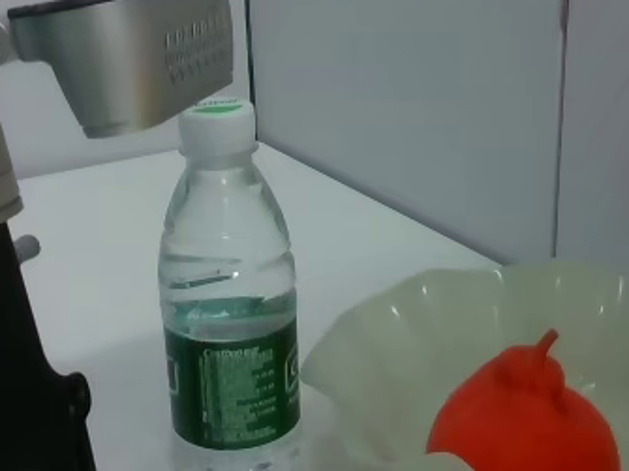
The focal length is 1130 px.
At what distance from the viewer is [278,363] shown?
1.634 ft

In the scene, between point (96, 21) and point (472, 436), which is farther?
point (472, 436)

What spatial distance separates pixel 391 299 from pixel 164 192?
0.373 metres

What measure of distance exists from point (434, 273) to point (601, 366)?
3.87 inches

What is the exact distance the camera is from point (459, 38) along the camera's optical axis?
74.6 centimetres

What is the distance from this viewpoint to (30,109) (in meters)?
0.941

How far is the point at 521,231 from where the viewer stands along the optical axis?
2.415ft

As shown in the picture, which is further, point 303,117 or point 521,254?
point 303,117

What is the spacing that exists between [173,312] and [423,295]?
15.4 centimetres

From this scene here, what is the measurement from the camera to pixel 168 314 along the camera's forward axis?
496mm

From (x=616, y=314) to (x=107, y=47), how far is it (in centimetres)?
34.1

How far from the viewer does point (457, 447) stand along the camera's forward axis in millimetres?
478

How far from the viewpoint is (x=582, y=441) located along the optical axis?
18.54 inches

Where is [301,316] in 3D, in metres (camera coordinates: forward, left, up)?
(0.694, 0.008, -0.049)

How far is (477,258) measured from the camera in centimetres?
76.9

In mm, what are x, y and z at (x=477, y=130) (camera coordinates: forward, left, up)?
(752, -109, 70)

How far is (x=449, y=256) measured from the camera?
2.539 feet

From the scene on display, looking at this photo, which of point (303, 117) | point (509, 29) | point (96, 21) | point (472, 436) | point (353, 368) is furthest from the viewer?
point (303, 117)

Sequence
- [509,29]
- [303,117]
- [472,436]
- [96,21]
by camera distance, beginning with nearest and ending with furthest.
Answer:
[96,21] → [472,436] → [509,29] → [303,117]

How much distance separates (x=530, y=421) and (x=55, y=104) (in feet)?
1.964

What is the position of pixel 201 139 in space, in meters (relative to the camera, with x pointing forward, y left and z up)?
(0.466, 0.046, 0.039)

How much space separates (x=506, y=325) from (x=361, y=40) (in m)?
0.328
